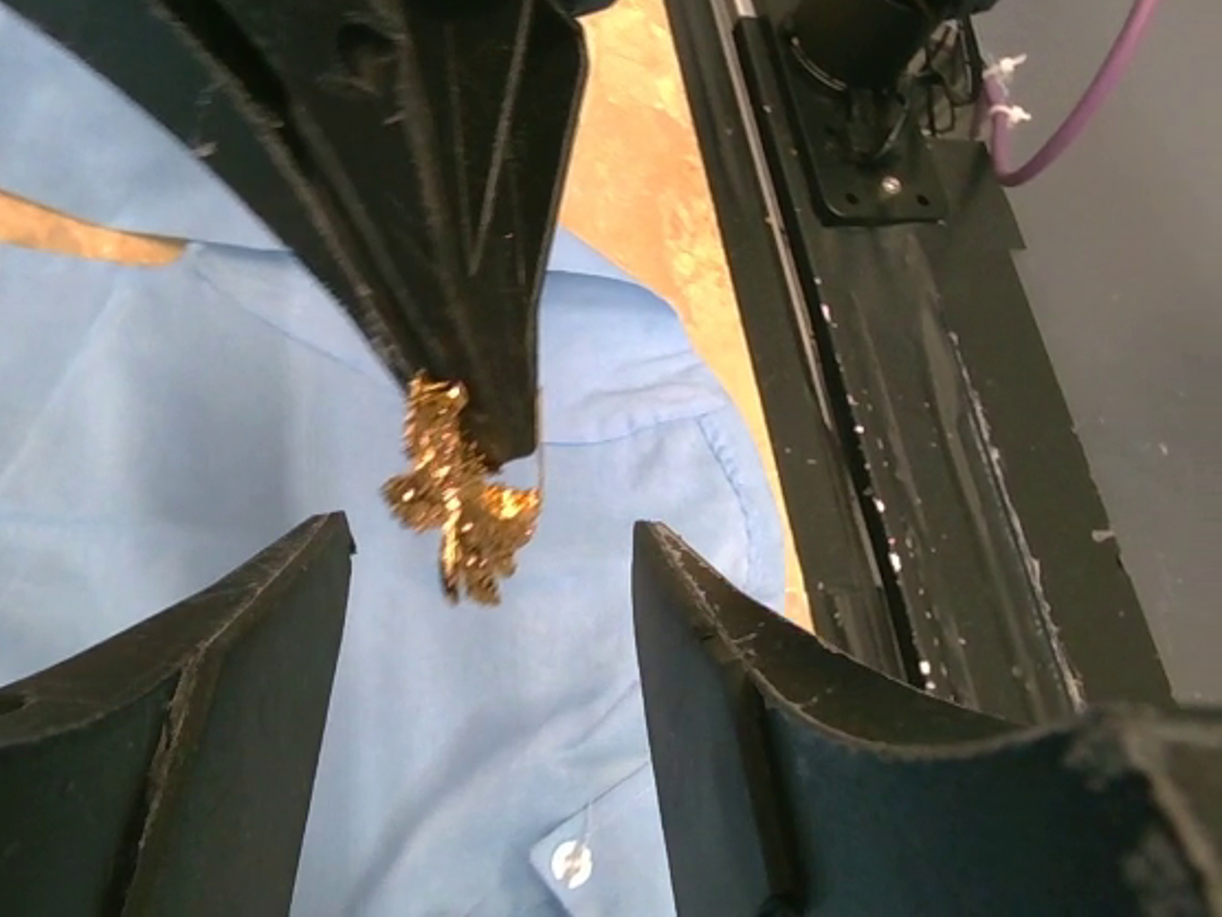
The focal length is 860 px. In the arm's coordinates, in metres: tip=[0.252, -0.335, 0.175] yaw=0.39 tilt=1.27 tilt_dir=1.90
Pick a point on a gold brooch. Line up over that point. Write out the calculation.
Gold brooch: at (445, 493)
Going straight down, the gripper lands at: (487, 537)
Gap right in the image: about -0.009 m
Gap up in the image: about 0.004 m
Image right, in the arm's axes = (cos(yaw), sin(yaw)) = (cos(0.39), sin(0.39)) = (0.925, 0.380)
Image up, in the arm's axes = (-sin(yaw), cos(yaw)) = (-0.380, 0.925)
Move = gap right * image right + gap up * image up = -0.009 * (0.925, 0.380) + 0.004 * (-0.380, 0.925) = (-0.010, 0.000) m
Goal = tip + move = (0.252, -0.335) + (-0.010, 0.000) = (0.242, -0.335) m
Distance to move = sqrt((-0.010)^2 + 0.000^2) = 0.010 m
Lined up to begin with (within 0.02 m)? 0.010 < 0.02, so yes
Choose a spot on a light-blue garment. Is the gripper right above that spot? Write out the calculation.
Light-blue garment: at (64, 438)
Going straight down, the gripper lands at: (487, 537)
Gap right in the image: about -0.124 m
Gap up in the image: about 0.067 m
Image right, in the arm's axes = (cos(yaw), sin(yaw)) = (cos(0.39), sin(0.39)) = (0.925, 0.380)
Image up, in the arm's axes = (-sin(yaw), cos(yaw)) = (-0.380, 0.925)
Move = gap right * image right + gap up * image up = -0.124 * (0.925, 0.380) + 0.067 * (-0.380, 0.925) = (-0.140, 0.015) m
Goal = tip + move = (0.252, -0.335) + (-0.140, 0.015) = (0.112, -0.320) m
Distance to move = sqrt((-0.140)^2 + 0.015^2) = 0.141 m
Lined up (within 0.02 m)? 0.141 >= 0.02, so no
